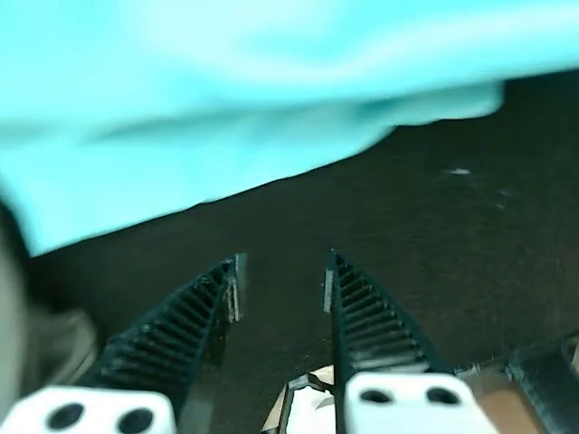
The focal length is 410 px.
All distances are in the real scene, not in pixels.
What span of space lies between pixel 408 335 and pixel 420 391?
0.76 inches

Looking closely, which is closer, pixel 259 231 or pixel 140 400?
pixel 140 400

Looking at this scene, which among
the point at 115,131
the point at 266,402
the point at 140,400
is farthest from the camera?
the point at 266,402

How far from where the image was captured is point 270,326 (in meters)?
0.236

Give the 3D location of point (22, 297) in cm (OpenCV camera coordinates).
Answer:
(-12.0, 4.0, 19.3)

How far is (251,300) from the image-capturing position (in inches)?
8.82

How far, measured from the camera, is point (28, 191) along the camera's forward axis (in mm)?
176

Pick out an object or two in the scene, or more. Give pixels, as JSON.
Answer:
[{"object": "black table cover", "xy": [435, 227]}]

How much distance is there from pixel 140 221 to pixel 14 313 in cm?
7.0

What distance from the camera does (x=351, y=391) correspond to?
0.254 ft

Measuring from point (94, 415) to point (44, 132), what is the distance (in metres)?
0.129

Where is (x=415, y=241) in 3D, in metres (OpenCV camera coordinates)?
(0.072, 0.016, 0.219)

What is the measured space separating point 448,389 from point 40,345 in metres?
0.192

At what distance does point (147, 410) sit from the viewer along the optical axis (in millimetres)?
72

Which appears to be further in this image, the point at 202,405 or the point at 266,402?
the point at 266,402

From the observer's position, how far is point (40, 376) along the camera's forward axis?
194mm

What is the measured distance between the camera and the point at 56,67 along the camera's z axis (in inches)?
5.76

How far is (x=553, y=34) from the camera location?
13.8 cm
